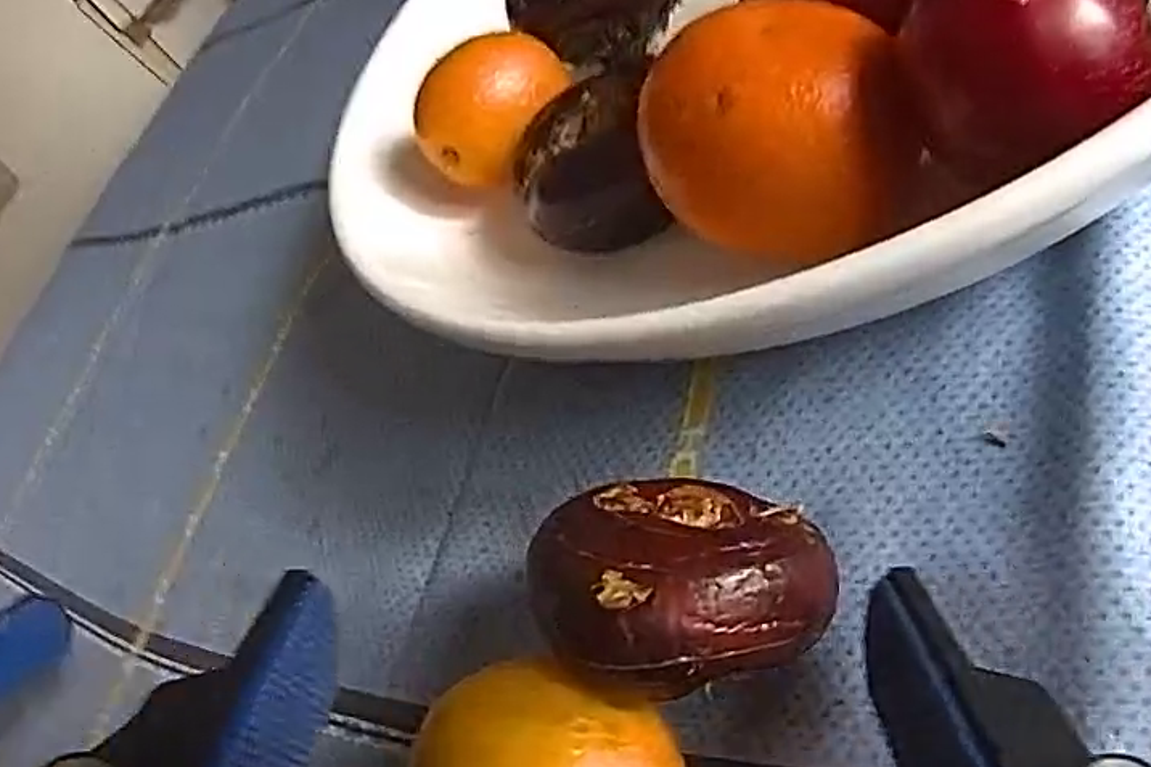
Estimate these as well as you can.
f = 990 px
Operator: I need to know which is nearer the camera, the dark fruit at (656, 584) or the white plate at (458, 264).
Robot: the dark fruit
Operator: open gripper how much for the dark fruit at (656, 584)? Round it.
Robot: about 4 cm
